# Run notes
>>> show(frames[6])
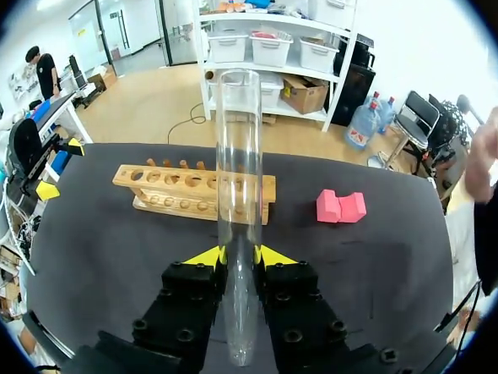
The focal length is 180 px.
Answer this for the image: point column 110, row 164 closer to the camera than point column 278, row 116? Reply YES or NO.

YES

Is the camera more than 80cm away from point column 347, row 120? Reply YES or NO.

YES

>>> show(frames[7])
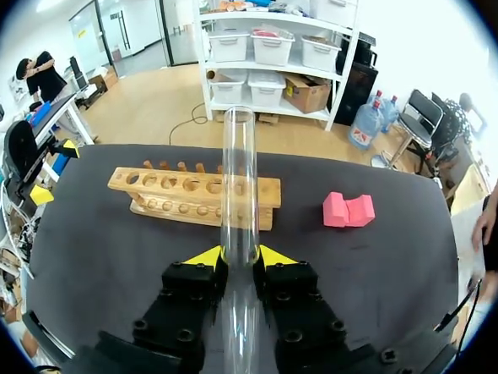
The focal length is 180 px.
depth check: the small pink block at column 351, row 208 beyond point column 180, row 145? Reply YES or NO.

NO

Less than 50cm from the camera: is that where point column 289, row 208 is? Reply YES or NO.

YES

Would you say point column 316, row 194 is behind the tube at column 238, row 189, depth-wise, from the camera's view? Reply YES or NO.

YES

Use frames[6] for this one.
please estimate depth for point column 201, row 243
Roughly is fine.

26cm

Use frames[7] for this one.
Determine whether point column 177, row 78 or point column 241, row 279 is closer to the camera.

Point column 241, row 279

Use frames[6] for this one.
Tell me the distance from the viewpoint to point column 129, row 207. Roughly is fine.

28cm

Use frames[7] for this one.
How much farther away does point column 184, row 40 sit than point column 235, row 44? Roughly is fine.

129cm

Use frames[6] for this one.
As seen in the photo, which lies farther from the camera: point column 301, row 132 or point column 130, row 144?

Point column 301, row 132

